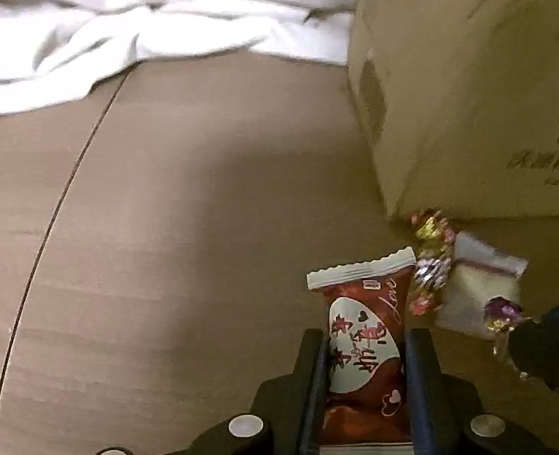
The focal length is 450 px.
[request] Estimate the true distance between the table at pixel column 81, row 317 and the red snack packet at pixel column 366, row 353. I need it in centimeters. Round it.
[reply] about 15 centimeters
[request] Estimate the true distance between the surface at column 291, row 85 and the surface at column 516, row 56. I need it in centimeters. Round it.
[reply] about 20 centimeters
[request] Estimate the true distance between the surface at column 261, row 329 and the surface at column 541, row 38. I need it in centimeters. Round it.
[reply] about 17 centimeters
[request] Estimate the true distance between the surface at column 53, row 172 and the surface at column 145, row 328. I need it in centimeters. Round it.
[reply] about 13 centimeters
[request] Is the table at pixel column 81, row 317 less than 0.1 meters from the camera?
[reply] nope
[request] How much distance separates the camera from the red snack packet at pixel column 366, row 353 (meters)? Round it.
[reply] about 0.11 meters
